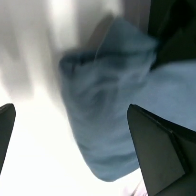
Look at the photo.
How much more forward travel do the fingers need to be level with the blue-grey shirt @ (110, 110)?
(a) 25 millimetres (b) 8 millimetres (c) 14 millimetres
a

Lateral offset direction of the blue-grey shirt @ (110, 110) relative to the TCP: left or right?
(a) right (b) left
a

